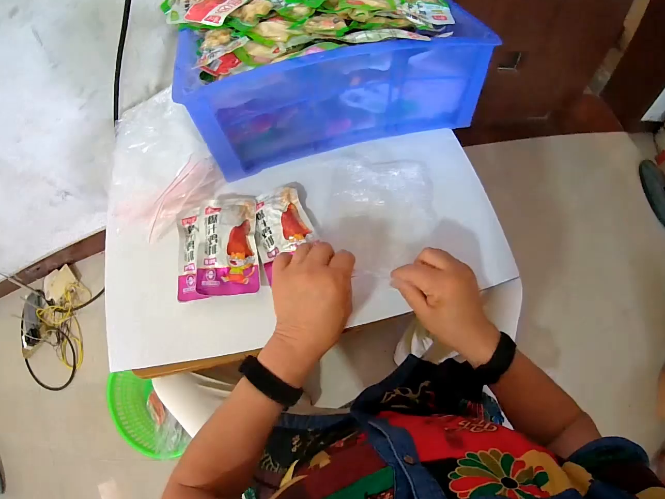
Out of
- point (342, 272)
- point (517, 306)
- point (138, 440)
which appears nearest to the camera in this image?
point (342, 272)

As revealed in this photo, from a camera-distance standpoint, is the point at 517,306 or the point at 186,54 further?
the point at 517,306

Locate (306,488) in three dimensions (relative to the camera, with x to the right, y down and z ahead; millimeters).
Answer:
(-18, 203, 216)

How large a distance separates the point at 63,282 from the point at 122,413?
0.601 meters

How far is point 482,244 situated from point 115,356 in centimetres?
55.4

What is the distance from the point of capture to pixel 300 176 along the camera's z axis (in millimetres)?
452

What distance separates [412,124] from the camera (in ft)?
1.540

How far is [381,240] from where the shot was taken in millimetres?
411

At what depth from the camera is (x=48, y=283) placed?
3.019ft

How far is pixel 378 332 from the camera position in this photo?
87.4 cm

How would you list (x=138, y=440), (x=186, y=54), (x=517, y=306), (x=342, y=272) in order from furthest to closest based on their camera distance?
(x=138, y=440)
(x=517, y=306)
(x=186, y=54)
(x=342, y=272)

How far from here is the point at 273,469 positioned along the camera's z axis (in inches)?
14.57

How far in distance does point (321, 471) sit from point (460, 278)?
22.9 cm

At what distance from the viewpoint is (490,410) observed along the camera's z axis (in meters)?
0.397

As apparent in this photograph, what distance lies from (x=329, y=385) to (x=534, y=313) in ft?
2.357

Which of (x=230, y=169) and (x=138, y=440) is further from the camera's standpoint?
(x=138, y=440)

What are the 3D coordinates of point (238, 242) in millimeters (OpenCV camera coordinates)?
(-123, -10, 407)

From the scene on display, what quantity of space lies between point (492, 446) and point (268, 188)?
1.384 ft

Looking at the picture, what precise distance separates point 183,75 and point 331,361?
768mm

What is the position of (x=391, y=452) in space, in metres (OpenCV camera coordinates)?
(0.054, 0.172, 0.232)

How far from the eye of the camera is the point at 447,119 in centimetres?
47.2

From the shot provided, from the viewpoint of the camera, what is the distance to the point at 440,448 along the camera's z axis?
23.2cm

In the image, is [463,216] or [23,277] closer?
[463,216]
